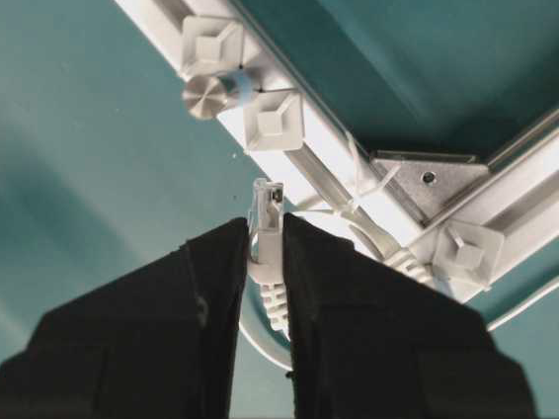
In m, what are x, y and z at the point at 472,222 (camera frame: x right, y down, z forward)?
(0.065, 0.004, 0.217)

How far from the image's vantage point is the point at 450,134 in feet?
0.79

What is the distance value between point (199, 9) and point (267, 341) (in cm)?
13.7

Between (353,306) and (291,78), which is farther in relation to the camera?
(291,78)

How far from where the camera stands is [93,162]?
26.5cm

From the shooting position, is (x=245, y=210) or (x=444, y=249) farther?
(x=245, y=210)

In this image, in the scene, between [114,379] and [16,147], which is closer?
[114,379]

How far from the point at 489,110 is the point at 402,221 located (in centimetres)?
5.7

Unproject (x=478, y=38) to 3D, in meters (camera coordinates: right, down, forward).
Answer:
(0.072, -0.062, 0.232)

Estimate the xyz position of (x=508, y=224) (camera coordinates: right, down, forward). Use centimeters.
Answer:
(7.8, 0.5, 22.0)

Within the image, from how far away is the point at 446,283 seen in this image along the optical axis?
8.64 inches

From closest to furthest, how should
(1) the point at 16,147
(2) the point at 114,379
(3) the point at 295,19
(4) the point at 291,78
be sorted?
(2) the point at 114,379 < (4) the point at 291,78 < (3) the point at 295,19 < (1) the point at 16,147

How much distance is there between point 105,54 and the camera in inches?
9.99

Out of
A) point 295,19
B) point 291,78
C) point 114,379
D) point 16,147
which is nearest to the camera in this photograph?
point 114,379

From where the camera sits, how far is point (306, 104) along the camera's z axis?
0.704 feet

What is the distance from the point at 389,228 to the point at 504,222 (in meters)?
0.04

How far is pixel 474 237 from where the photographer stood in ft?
0.70

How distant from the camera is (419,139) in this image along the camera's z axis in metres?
0.24

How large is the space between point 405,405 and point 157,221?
8.13 inches

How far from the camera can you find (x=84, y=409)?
69mm

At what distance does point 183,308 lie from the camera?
0.09 metres

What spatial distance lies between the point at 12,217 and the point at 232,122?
11.9 centimetres

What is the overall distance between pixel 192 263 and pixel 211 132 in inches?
5.97
